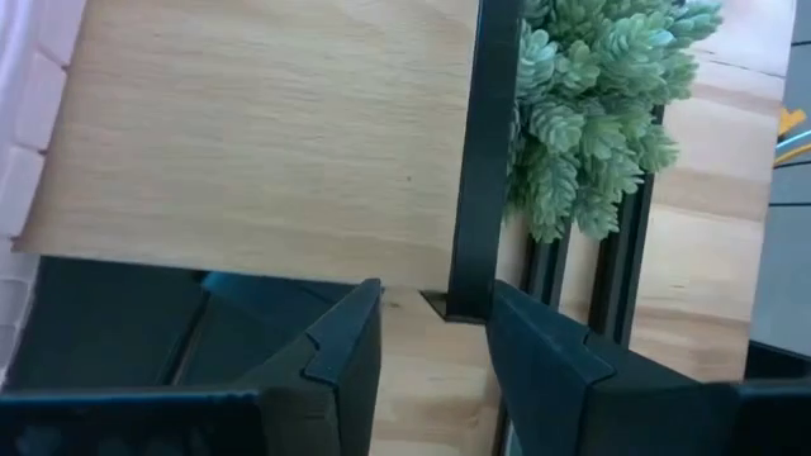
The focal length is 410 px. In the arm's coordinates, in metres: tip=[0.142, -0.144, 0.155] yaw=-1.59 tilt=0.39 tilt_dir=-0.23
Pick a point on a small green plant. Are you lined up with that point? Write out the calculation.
Small green plant: at (606, 65)
Spot straight below the gripper: (443, 298)
Error right in the image ≈ 0.071 m
Error up in the image ≈ 0.083 m
Image right, in the arm's axes = (cos(yaw), sin(yaw)) = (cos(-1.59), sin(-1.59)) = (-0.019, -1.000)
Image up, in the arm's axes = (-sin(yaw), cos(yaw)) = (1.000, -0.019)
Move = error right * image right + error up * image up = 0.071 * (-0.019, -1.000) + 0.083 * (1.000, -0.019) = (0.082, -0.073) m
New position = tip + move = (0.142, -0.144) + (0.082, -0.073) = (0.224, -0.217) m
Length of the move = sqrt(0.082^2 + (-0.073)^2) = 0.110 m
Lined up (within 0.02 m)? 0.110 >= 0.02, so no
